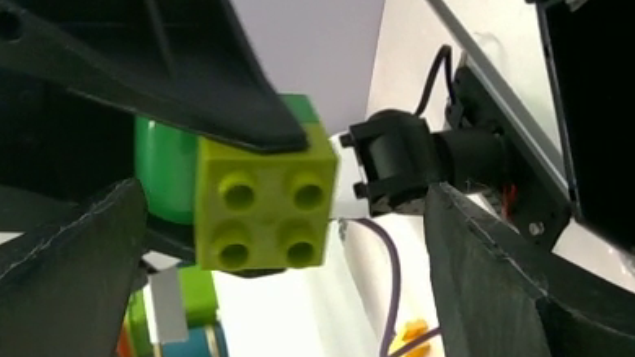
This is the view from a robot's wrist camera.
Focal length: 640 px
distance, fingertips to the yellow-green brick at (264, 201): 0.005 m.
